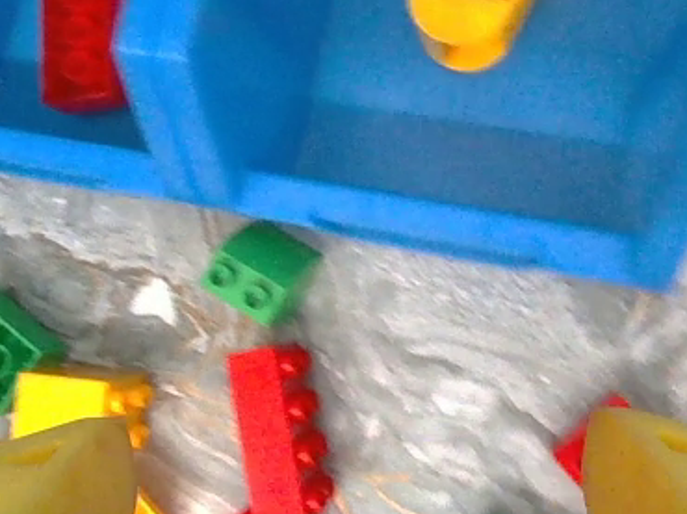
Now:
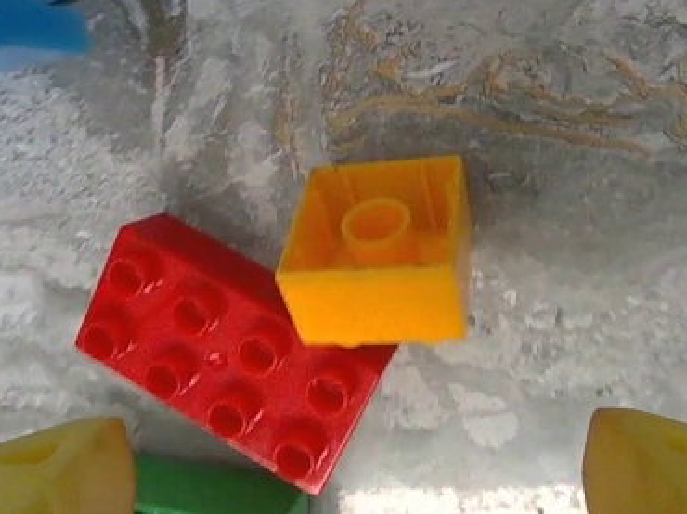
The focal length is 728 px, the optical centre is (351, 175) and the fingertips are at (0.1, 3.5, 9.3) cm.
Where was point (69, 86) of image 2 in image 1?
[574, 286]
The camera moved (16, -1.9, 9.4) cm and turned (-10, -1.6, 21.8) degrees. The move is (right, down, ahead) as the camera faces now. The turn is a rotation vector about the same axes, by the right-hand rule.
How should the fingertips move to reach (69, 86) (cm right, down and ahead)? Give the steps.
In image 1: (574, 286)
Lens distortion: small
Without the rotation = (574, 286) rotated by (10, 1.6, -21.8) degrees = (597, 66)
Shift in x = 597 - 69 = 528 px
Pixels from centre = 597 - 351 = 246 px
Depth = (focal length · move right - pixels from centre · move ahead) / shift = (728 · 16 - 246 · 9.4) / 528 = (11648 - 2312.4) / 528 = 9335.6 / 528 = 17.7 cm
Right of the camera = (x - centre x) · depth / focal length = (69 - 351) · 17.7 / 728 = -6.9 cm
Down from the camera = (y - centre y) · depth / focal length = (86 - 175) · 17.7 / 728 = -2.2 cm
From the fingertips = (right, down, depth) - fingertips = (-6.9, -2.2, 17.7) - (0.1, 3.5, 9.3) = (-7.0, -5.7, 8.4) cm
Between the fingers? no
